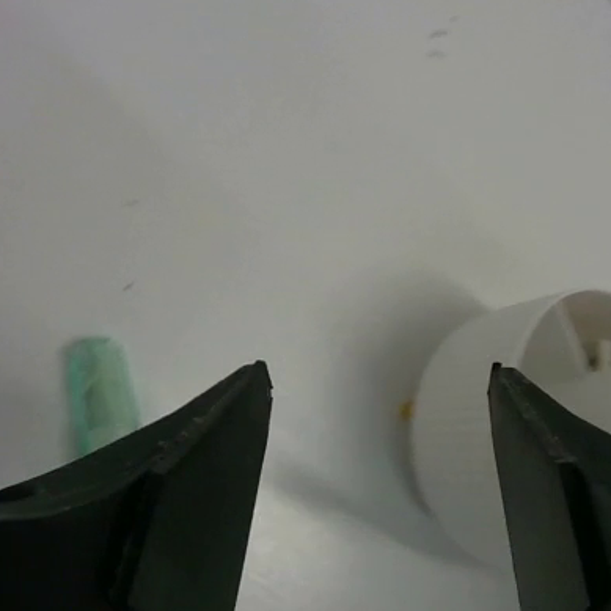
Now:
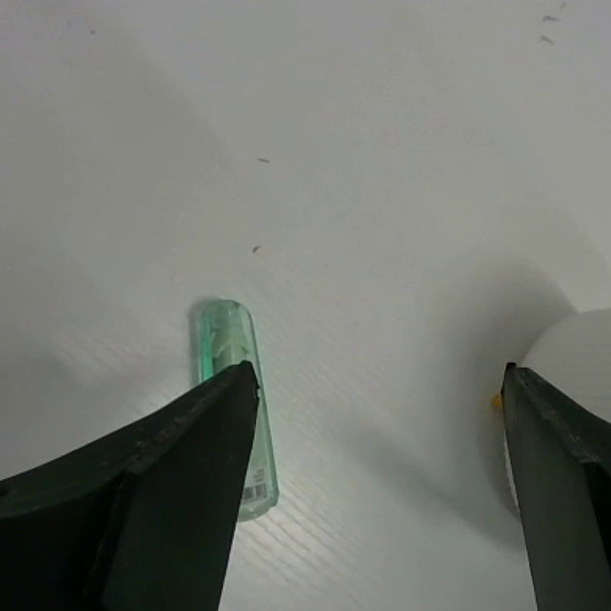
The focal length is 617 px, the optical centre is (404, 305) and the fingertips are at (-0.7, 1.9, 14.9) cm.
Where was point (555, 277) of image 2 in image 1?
[463, 281]
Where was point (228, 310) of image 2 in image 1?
[96, 347]
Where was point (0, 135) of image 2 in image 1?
out of view
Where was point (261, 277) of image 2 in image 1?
[134, 312]
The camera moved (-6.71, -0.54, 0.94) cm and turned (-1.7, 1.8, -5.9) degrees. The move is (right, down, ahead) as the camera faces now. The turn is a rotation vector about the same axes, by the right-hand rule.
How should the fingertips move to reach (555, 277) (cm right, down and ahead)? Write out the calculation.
In image 1: (463, 281)
Lens distortion: small
With the camera's turn undone = (463, 281) rotated by (1.7, -1.8, 5.9) degrees = (447, 268)
Shift in x = 447 - 555 = -108 px
Pixels from centre = 447 - 404 = 43 px
Depth = (focal length * move right - pixels from centre * move ahead) / shift = (617 * (-6.71) - 43 * 0.94) / (-108) = (-4140.07 - 40.42) / (-108) = -4180.49 / (-108) = 38.7 cm
Right of the camera = (x - centre x) * depth / focal length = (555 - 404) * 38.7 / 617 = 9.5 cm
Down from the camera = (y - centre y) * depth / focal length = (277 - 305) * 38.7 / 617 = -1.8 cm
Offset = (right, down, depth) - fingertips = (9.5, -1.8, 38.7) - (-0.7, 1.9, 14.9) = (10.2, -3.7, 23.8) cm
Is that point where the fingertips would close? no
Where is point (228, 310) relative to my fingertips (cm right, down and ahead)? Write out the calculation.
In image 1: (96, 347)
Lens distortion: small
With the camera's turn undone = (96, 347) rotated by (1.7, -1.8, 5.9) degrees = (70, 296)
Shift in x = 70 - 228 = -158 px
Pixels from centre = 70 - 404 = -334 px
Depth = (focal length * move right - pixels from centre * move ahead) / shift = (617 * (-6.71) - (-334) * 0.94) / (-158) = (-4140.07 - (-313.96)) / (-158) = -3826.11 / (-158) = 24.2 cm
Right of the camera = (x - centre x) * depth / focal length = (228 - 404) * 24.2 / 617 = -6.9 cm
Down from the camera = (y - centre y) * depth / focal length = (310 - 305) * 24.2 / 617 = 0.2 cm
Offset = (right, down, depth) - fingertips = (-6.9, 0.2, 24.2) - (-0.7, 1.9, 14.9) = (-6.2, -1.7, 9.3) cm
Is that point where the fingertips would close? no
